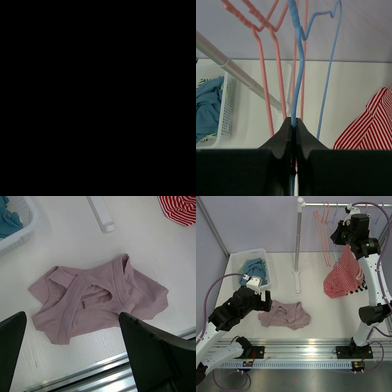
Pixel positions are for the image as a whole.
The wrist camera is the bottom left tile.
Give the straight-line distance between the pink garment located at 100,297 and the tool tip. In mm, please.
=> 223 mm
